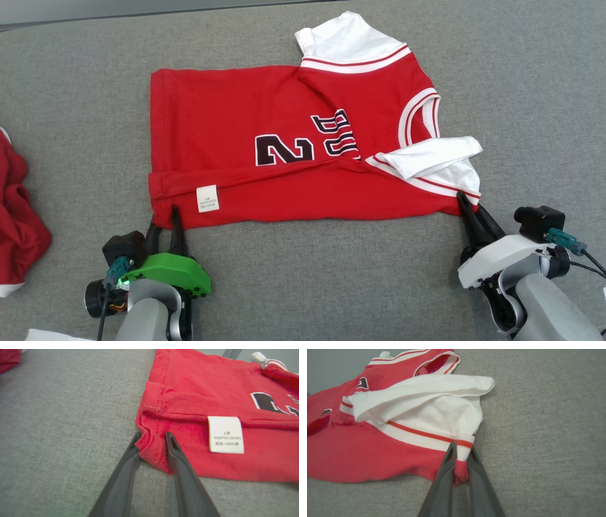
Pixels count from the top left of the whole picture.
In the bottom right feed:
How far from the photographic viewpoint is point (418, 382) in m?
0.12

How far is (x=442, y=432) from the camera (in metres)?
0.11

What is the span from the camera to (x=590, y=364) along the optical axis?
114 mm

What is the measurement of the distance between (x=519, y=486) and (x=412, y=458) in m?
0.08

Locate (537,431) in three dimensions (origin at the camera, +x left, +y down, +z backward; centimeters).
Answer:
(-5.9, -0.2, -9.3)

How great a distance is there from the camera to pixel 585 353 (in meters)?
0.12

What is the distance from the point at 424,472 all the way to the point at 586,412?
12.9 cm

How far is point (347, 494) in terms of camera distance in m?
0.11

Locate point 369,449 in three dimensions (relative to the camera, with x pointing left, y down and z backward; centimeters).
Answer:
(8.5, 1.6, -12.2)

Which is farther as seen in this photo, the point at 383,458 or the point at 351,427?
the point at 351,427

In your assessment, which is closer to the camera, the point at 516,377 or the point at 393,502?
the point at 393,502

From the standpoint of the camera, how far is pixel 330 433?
155 mm

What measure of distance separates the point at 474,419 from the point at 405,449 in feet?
0.21

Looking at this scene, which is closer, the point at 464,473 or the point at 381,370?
the point at 464,473

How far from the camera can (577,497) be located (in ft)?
0.22

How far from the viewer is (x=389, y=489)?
10.2cm

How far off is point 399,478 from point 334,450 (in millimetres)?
96
